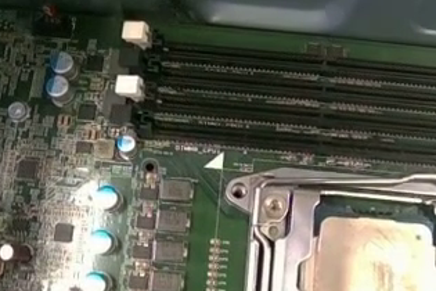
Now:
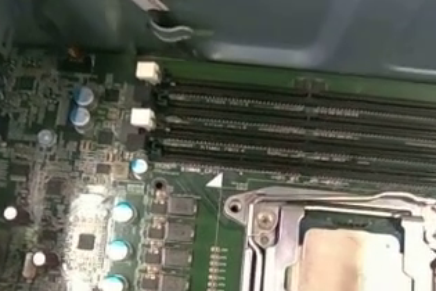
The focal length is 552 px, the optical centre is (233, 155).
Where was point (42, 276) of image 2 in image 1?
[11, 273]
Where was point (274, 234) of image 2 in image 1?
[285, 224]
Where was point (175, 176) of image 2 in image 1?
[168, 156]
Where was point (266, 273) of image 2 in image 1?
[275, 270]
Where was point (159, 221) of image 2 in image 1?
[150, 208]
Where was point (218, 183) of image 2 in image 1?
[218, 164]
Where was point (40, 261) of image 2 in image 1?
[8, 255]
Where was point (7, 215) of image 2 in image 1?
out of view
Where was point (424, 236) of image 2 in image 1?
out of view
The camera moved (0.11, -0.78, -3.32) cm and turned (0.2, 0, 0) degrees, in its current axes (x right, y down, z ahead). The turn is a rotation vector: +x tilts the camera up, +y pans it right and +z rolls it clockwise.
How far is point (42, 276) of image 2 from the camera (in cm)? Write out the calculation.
In image 1: (11, 273)
Lens distortion: small
With the camera's turn undone = (11, 273) rotated by (-0.2, 0, 0) degrees = (11, 275)
Disparity in x = 11 - 42 = -31 px
Pixels from centre = 11 - 233 = -222 px
Depth = (focal length * move right - pixels from centre * move ahead) / disparity = (552 * 0.11 - (-222) * (-3.32)) / (-31) = (60.72 - 737.04) / (-31) = -676.32 / (-31) = 21.8 cm
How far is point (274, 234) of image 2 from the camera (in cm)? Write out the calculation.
In image 1: (285, 224)
Lens distortion: small
With the camera's turn undone = (285, 224) rotated by (-0.2, 0, 0) degrees = (285, 226)
Disparity in x = 285 - 274 = 11 px
Pixels from centre = 285 - 233 = 52 px
Depth = (focal length * move right - pixels from centre * move ahead) / disparity = (552 * 0.11 - 52 * (-3.32)) / 11 = (60.72 - (-172.64)) / 11 = 233.36 / 11 = 21.2 cm
